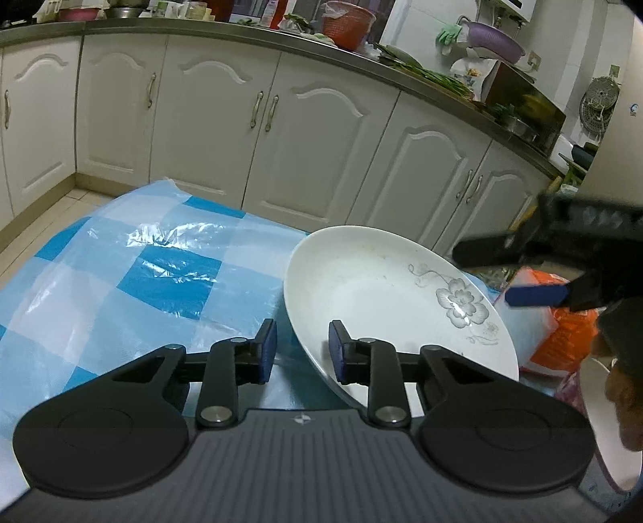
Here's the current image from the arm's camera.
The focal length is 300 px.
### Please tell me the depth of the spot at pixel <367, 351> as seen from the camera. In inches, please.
4.1 inches

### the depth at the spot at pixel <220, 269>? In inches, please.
8.2 inches

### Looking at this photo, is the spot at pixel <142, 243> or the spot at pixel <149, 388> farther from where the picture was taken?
the spot at pixel <142, 243>

